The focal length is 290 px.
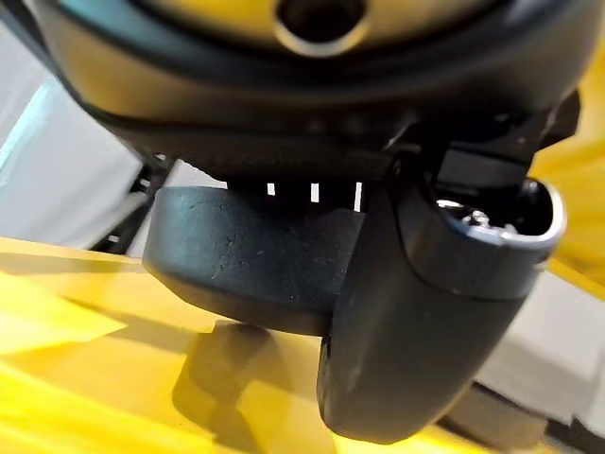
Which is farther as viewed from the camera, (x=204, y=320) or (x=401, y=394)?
(x=204, y=320)

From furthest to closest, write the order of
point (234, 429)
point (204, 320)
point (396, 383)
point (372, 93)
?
point (204, 320) → point (234, 429) → point (396, 383) → point (372, 93)

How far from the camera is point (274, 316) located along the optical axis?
0.330 ft

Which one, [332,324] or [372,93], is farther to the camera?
[332,324]

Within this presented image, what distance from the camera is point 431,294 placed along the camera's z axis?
0.215ft

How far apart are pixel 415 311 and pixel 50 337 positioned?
15.5cm

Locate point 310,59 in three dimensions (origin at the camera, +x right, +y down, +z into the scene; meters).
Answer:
(-0.001, -0.031, 0.050)

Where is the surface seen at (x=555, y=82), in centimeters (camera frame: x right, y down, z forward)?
(4.3, -2.8, 5.2)

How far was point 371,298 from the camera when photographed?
75 mm

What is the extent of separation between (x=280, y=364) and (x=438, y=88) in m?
0.16

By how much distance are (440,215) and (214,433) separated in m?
0.12

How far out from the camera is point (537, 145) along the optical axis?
6.1 centimetres

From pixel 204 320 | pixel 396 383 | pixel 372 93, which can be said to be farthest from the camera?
pixel 204 320

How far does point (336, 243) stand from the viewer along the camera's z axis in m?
0.10

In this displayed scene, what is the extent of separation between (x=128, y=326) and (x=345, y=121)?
162 mm

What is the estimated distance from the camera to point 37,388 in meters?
0.10

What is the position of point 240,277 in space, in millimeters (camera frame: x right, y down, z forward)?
(-26, 13, 98)

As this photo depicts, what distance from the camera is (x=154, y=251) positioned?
108 millimetres

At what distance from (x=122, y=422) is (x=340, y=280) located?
0.09 metres

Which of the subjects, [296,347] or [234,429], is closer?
[234,429]

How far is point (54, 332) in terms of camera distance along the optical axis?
0.13 m

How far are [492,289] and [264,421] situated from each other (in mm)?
114

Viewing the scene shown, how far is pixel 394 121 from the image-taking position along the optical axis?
0.194ft
